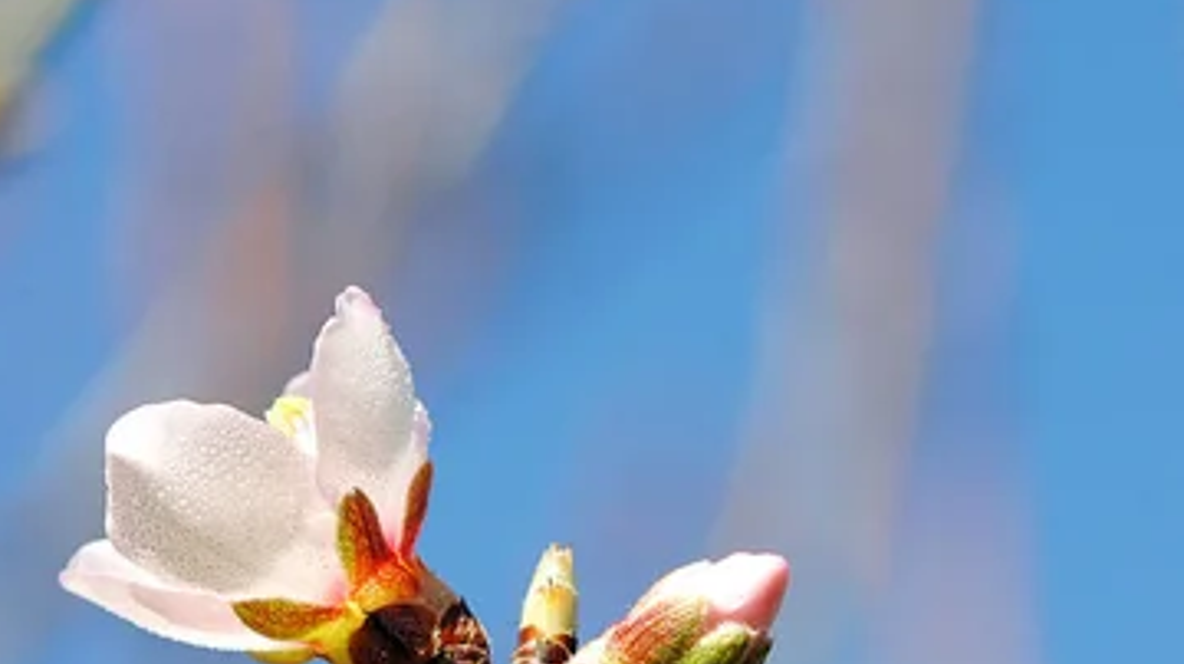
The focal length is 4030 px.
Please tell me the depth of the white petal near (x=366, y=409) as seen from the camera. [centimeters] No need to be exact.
About 22 cm.

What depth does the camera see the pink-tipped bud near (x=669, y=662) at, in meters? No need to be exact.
Maybe 0.21 m.

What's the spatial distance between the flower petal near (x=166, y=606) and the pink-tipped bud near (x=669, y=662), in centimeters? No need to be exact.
About 3 cm apart.

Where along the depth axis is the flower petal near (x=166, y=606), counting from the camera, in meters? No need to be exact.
0.22 m.

